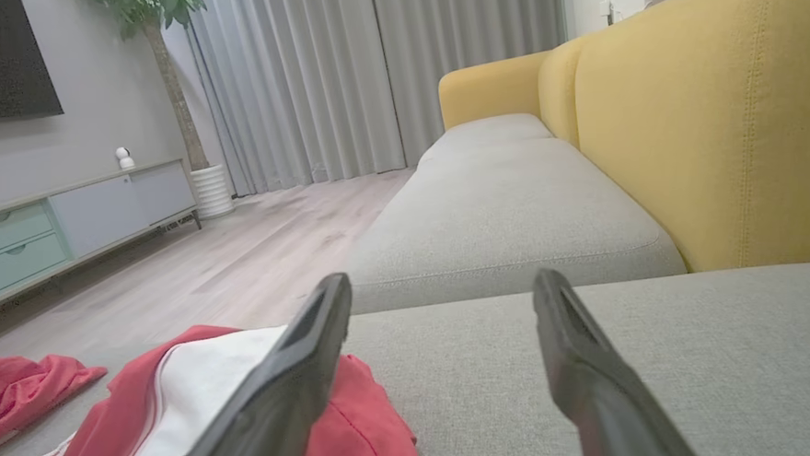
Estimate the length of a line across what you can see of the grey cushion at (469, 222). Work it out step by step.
Real span ≈ 50.6 cm
Edge pixels: (362, 236), (635, 202)
Span in pixels = √((635 - 362)² + (236 - 202)²) = 275 px
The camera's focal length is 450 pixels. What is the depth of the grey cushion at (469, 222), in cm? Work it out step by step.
Depth = focal length × real span / span in pixels = 450 × 50.6 / 275 = 82.8 cm
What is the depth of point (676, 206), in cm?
69.7
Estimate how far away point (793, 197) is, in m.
0.526
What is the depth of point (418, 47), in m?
3.659
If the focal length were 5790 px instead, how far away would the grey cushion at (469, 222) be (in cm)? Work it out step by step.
Depth = focal length × real span / span in pixels = 5790 × 50.6 / 275 = 1065.4 cm
